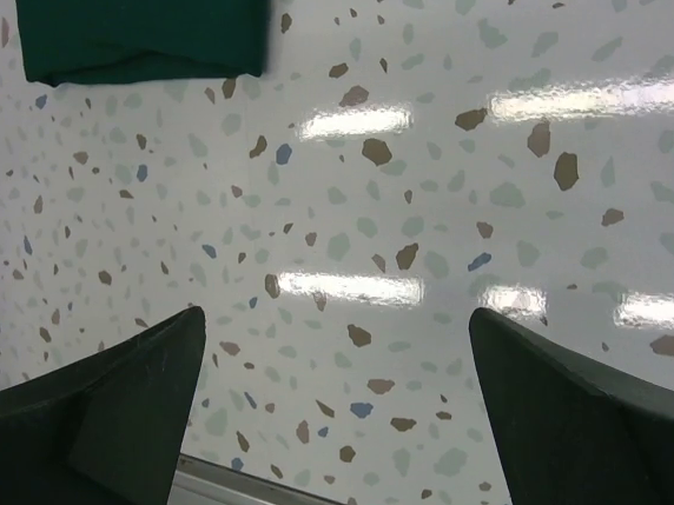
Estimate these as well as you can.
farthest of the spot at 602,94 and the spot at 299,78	the spot at 299,78
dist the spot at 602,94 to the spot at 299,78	18 cm
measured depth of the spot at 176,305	41 cm
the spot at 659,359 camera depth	25 cm
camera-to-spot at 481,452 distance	30 cm
